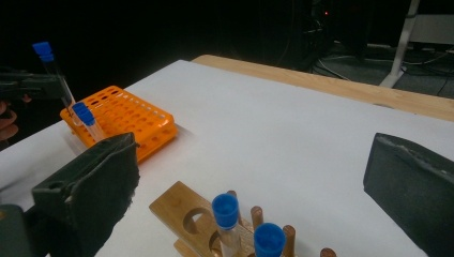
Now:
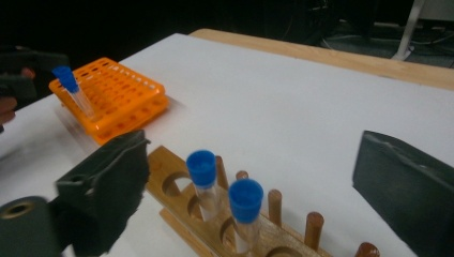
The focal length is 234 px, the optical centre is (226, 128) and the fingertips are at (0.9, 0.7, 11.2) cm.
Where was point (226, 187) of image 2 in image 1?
[243, 225]
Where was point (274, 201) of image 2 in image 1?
[289, 238]
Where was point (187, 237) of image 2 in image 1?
out of view
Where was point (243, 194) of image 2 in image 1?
[267, 238]
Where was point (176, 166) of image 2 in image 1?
[194, 202]
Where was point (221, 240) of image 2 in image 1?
out of view
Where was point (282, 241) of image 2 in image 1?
out of view
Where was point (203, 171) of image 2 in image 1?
[227, 215]
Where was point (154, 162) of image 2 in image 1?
[173, 198]
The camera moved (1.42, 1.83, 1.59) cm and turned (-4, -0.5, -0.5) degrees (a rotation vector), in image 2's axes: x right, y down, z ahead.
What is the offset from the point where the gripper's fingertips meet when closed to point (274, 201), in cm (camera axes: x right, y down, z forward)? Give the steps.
In image 1: (289, 238)
Lens distortion: small
With the camera's turn undone = (289, 238) rotated by (4, 0.5, 0.5) degrees = (288, 219)
Shift in y = 219 - 201 = 18 px
Pixels from centre = 219 - 128 = 91 px
Depth = (focal length * move down - pixels from centre * move ahead) / shift = (234 * 1.83 - 91 * 1.59) / 18 = (428.22 - 144.69) / 18 = 283.53 / 18 = 15.8 cm
Right of the camera = (x - centre x) * depth / focal length = (274 - 226) * 15.8 / 234 = 3.2 cm
Down from the camera = (y - centre y) * depth / focal length = (201 - 128) * 15.8 / 234 = 4.9 cm
From the fingertips = (right, down, depth) - fingertips = (3.2, 4.9, 15.8) - (0.9, 0.7, 11.2) = (2.3, 4.2, 4.6) cm
Is that point where the fingertips would close? no
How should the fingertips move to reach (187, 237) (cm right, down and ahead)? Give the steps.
In image 1: out of view, so can't triangulate
Depth ~ 21.1 cm
Right of the camera = (x - centre x) * depth / focal length = (187 - 226) * 21.1 / 234 = -3.5 cm
Down from the camera = (y - centre y) * depth / focal length = (237 - 128) * 21.1 / 234 = 9.8 cm
From the fingertips = (right, down, depth) - fingertips = (-3.5, 9.8, 21.1) - (0.9, 0.7, 11.2) = (-4.4, 9.1, 9.9) cm
Is that point where the fingertips would close? no
